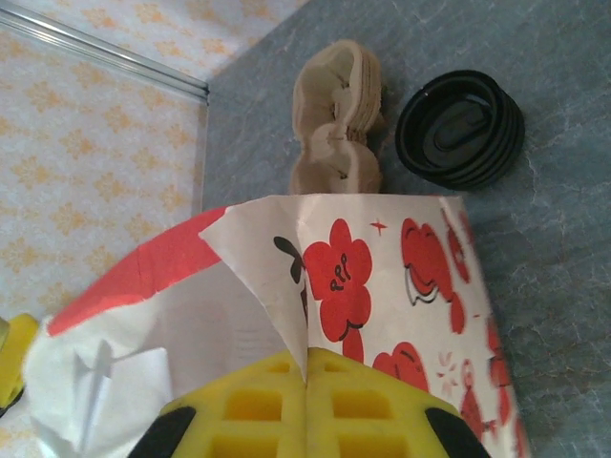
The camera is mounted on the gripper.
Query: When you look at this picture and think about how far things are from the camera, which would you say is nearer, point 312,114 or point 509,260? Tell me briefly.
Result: Point 509,260 is nearer the lens.
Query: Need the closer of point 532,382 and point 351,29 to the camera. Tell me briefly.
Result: Point 532,382.
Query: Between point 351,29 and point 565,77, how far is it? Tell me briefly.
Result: My estimate is 28.1 cm.
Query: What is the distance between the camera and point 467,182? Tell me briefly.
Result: That's 30.0 cm.
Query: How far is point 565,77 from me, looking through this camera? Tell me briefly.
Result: Roughly 29.2 cm from the viewpoint.
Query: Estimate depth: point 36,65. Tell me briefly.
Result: I'd estimate 66.4 cm.
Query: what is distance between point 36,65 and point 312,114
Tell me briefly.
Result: About 56.7 cm apart.
